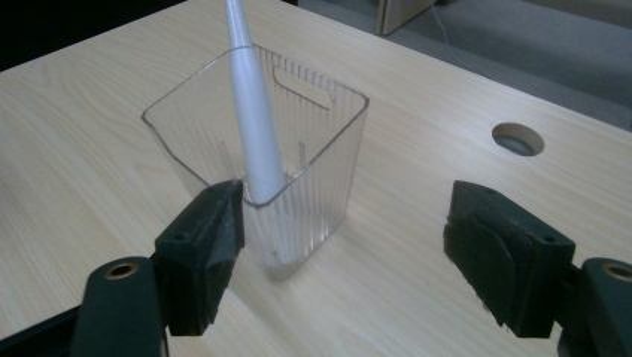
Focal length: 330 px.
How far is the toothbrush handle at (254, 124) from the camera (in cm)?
21.7
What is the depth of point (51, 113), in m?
0.356
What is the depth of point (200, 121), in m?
0.228
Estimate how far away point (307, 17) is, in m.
0.492
